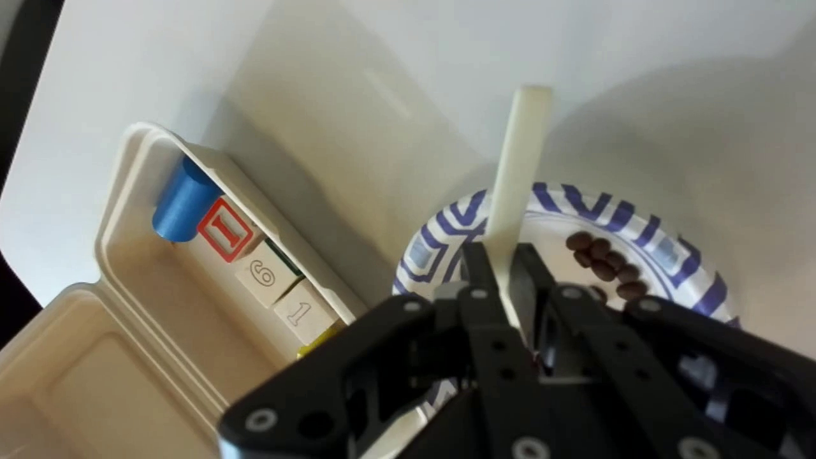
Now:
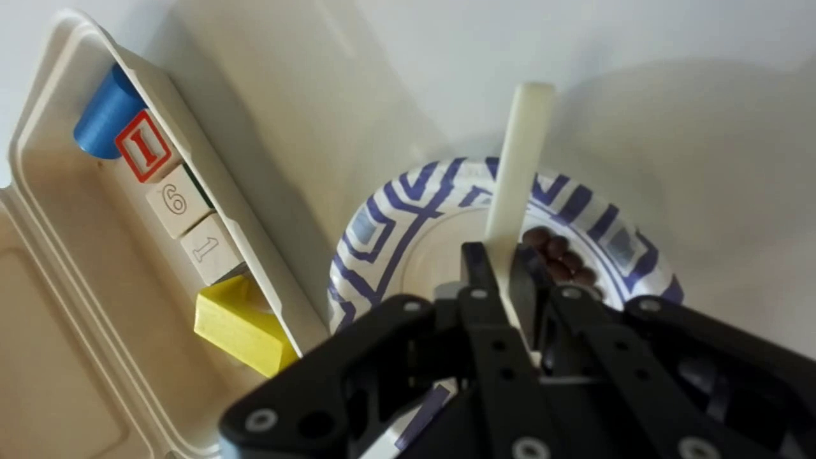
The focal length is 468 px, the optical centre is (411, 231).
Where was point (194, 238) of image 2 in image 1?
[286, 305]
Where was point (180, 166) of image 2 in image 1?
[262, 242]
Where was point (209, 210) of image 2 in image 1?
[297, 278]
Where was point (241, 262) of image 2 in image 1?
[336, 321]
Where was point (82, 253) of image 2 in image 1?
[176, 329]
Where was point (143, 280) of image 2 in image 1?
[234, 343]
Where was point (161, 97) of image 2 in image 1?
[236, 184]
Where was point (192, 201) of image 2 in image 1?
[280, 272]
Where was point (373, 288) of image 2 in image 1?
hidden
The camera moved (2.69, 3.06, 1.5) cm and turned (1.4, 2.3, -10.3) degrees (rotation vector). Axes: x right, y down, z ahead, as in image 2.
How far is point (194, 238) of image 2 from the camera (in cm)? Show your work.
Match in image 1: (286, 305)
Lens distortion: small
With the camera's turn undone = (286, 305) rotated by (-1.4, -2.3, 10.3) degrees = (253, 292)
Parallax in x = 253 - 194 = 59 px
Pixels from centre = 253 - 411 = -158 px
Depth = (focal length · move right - pixels from centre · move ahead) / parallax = (468 · 2.69 - (-158) · 1.5) / 59 = (1258.92 - (-237)) / 59 = 1495.92 / 59 = 25.4 cm
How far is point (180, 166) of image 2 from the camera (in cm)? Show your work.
Match in image 1: (262, 242)
Lens distortion: small
With the camera's turn undone = (262, 242) rotated by (-1.4, -2.3, 10.3) degrees = (241, 225)
Parallax in x = 241 - 180 = 61 px
Pixels from centre = 241 - 411 = -170 px
Depth = (focal length · move right - pixels from centre · move ahead) / parallax = (468 · 2.69 - (-170) · 1.5) / 61 = (1258.92 - (-255)) / 61 = 1513.92 / 61 = 24.8 cm
